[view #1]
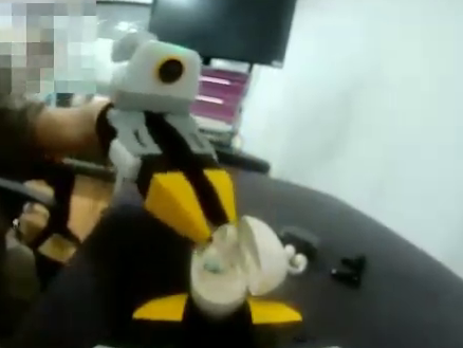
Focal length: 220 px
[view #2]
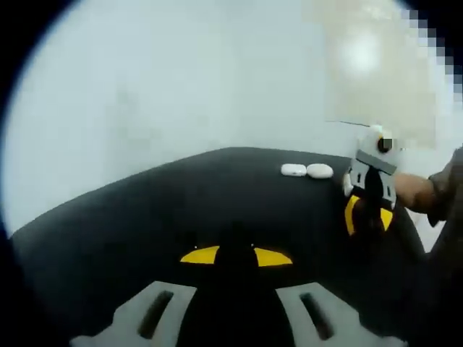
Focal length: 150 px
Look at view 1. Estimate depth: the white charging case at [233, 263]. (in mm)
112 millimeters
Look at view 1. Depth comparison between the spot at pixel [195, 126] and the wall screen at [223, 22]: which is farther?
the wall screen at [223, 22]
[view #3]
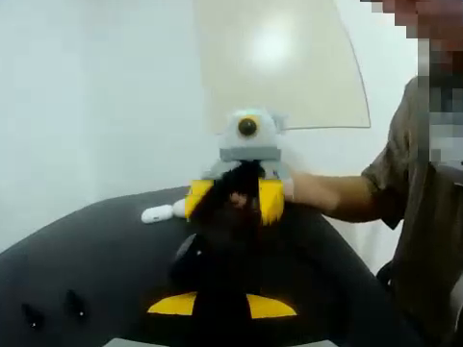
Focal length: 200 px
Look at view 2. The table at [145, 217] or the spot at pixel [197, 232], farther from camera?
the table at [145, 217]
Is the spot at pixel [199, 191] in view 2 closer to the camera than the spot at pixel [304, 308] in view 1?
nope
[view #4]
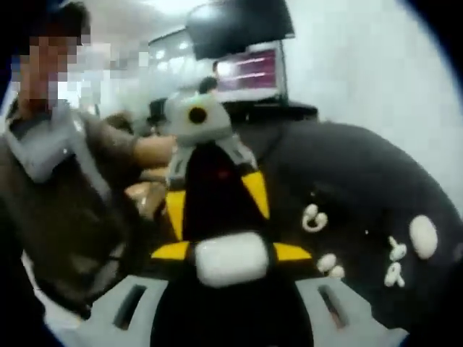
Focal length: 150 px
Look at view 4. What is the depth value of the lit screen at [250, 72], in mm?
635 millimeters
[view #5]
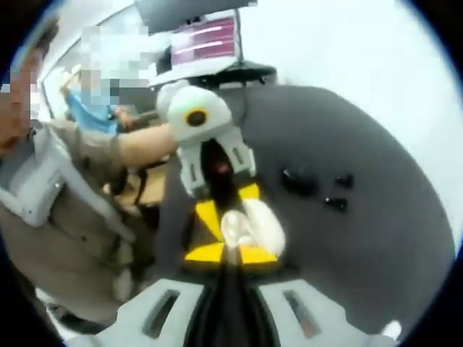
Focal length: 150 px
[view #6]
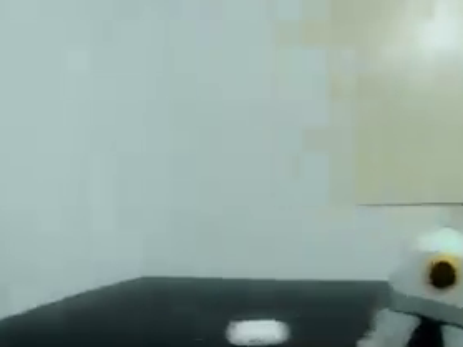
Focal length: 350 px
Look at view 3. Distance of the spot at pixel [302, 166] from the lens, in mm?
688 millimeters
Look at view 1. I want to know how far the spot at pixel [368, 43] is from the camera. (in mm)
717 millimeters
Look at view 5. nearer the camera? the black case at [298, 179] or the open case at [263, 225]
the open case
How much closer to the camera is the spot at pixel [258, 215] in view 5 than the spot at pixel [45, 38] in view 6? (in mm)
516 millimeters
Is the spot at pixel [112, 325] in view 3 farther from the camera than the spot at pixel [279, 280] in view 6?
nope
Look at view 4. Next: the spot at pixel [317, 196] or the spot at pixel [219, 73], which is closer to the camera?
the spot at pixel [317, 196]
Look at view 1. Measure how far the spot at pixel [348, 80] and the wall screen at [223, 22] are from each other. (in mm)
584 millimeters
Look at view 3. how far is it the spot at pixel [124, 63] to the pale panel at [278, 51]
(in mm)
571 millimeters
